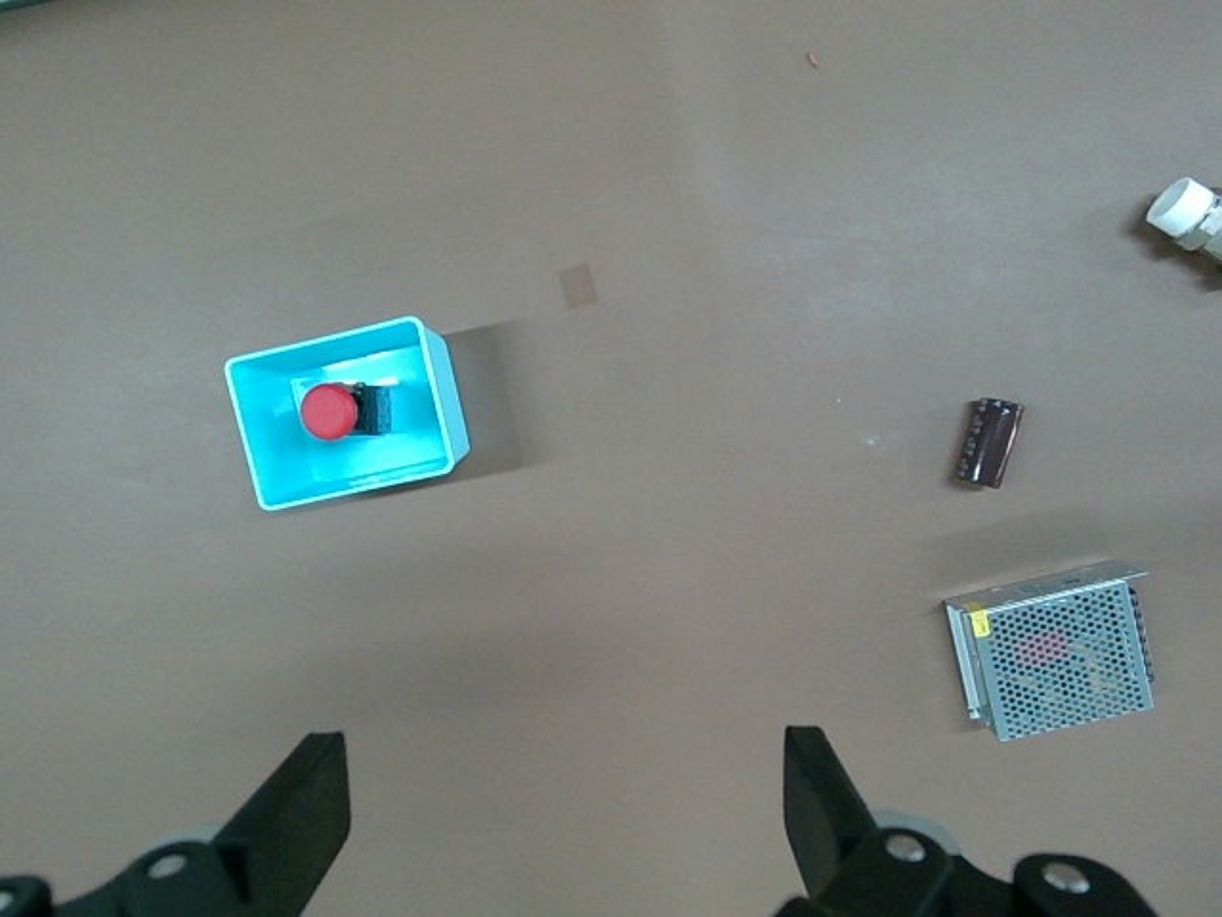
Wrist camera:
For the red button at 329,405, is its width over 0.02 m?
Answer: Yes.
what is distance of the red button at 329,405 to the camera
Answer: The camera is 496 mm from the red button at 329,405.
